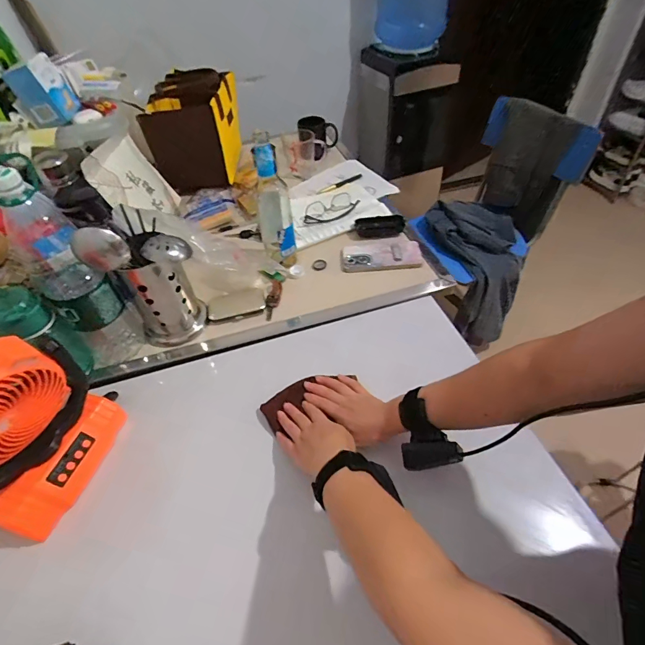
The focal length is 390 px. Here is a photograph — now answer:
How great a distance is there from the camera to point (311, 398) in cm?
59.8

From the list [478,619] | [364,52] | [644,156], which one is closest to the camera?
[478,619]

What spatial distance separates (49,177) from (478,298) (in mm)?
1251

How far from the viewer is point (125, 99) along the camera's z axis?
0.88 meters

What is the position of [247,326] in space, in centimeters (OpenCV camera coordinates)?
(-13.9, 0.7, 72.0)

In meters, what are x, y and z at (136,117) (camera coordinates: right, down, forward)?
(-0.438, -0.483, 0.912)

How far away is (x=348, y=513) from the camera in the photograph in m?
0.36

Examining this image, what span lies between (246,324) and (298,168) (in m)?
0.56

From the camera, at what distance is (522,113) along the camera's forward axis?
1.21m

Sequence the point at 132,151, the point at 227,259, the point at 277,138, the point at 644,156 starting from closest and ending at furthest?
the point at 227,259 < the point at 132,151 < the point at 277,138 < the point at 644,156

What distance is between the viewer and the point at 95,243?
19.61 inches

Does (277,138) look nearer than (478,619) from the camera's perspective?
No

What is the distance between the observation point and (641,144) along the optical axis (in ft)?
6.69

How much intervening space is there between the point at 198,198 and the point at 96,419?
645 mm

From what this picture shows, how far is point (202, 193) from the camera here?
103.6 cm

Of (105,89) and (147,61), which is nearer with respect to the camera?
(105,89)

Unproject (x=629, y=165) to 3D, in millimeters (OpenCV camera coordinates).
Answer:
(1687, -861, 2125)

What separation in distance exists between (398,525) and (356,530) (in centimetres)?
3.7

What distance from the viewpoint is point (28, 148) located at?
779 millimetres

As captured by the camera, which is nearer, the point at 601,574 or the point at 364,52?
the point at 601,574

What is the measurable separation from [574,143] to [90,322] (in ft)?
4.30

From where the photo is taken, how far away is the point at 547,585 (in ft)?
1.45

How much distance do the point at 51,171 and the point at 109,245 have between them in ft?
1.38
